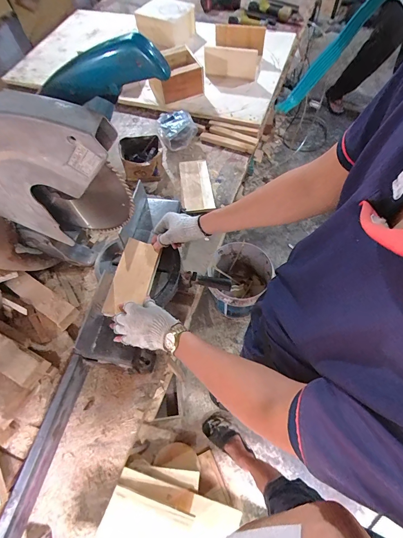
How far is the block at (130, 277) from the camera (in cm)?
65.4
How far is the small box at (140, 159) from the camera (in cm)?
90.6
